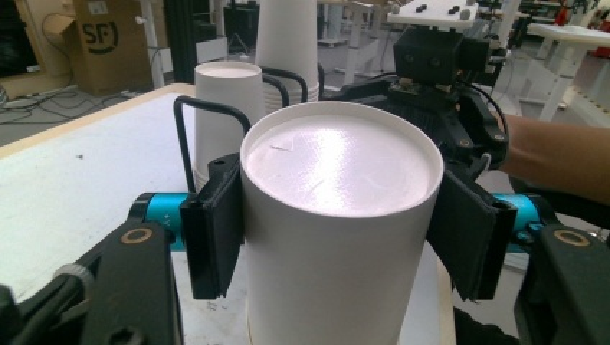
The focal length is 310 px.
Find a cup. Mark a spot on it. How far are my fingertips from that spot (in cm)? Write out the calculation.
Where the fingertips would meet: at (331, 193), depth ≈ 11.4 cm
Cup: at (341, 164), depth ≈ 9.2 cm
Ahead = object depth − fingertip depth = 9.2 − 11.4 = -2.2 cm
Right of the fingertips ≈ 0.1 cm
Down from the fingertips ≈ -1.0 cm
Straight-line distance = √(ahead² + right² + down²) = √((-2.2)² + 0.1² + (-1.0)²) = 2.4 cm
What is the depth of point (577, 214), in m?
0.333
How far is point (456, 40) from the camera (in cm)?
19.3
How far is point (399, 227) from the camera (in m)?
0.077
